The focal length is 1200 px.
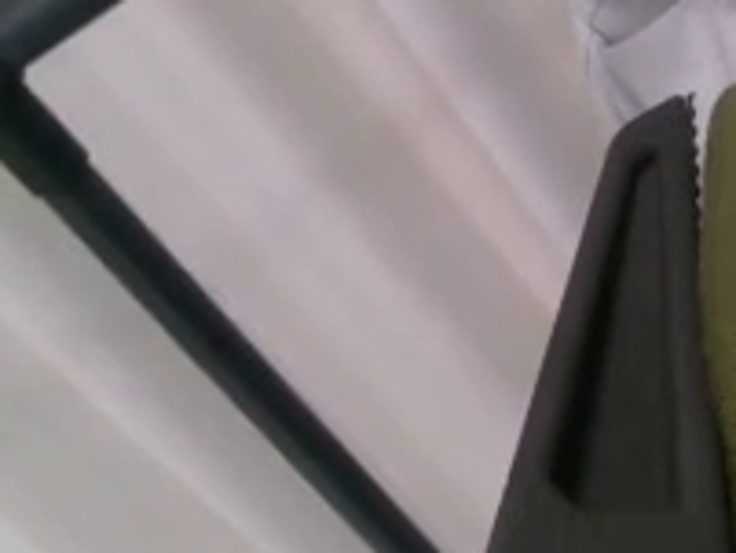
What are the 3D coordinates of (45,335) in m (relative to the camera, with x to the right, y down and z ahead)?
(-0.279, 0.050, 1.143)

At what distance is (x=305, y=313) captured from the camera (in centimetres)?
116.4

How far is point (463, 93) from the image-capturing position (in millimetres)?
1095

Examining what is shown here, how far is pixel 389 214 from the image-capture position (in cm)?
113.4

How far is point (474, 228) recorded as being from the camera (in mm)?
1154

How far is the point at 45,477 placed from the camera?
119.9 cm

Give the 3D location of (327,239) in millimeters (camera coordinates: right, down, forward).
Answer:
(-31, -35, 1135)

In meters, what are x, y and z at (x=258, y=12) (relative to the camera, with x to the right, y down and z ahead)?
(-0.090, -0.228, 1.040)

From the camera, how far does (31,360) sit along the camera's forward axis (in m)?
1.151

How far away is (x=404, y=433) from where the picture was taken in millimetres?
1235

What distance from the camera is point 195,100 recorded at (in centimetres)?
106.4

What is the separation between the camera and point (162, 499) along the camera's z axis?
4.031 ft
